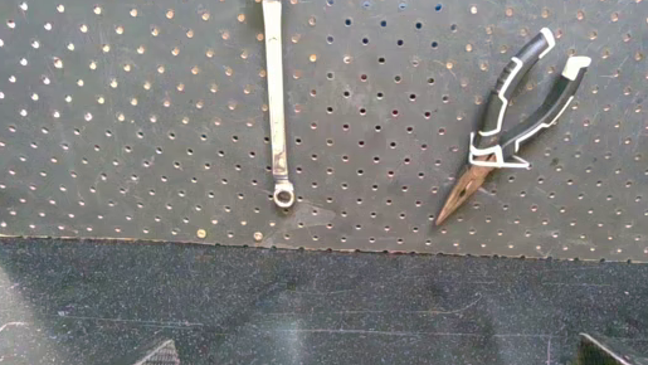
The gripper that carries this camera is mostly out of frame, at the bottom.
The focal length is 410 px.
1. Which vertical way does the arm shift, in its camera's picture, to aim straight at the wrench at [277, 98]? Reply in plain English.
Direction: up.
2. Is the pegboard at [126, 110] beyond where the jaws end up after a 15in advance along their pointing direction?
no
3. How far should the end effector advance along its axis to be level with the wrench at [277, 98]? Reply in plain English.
Approx. 9in.
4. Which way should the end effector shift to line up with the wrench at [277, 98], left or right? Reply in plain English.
Confirmed: left.
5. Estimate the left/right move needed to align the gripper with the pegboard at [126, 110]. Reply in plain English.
8in to the left, more or less.
